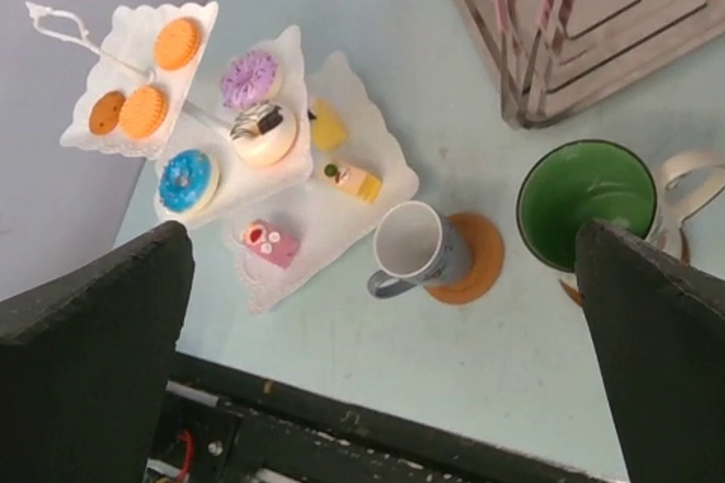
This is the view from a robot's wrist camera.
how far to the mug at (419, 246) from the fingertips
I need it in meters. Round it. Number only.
0.45
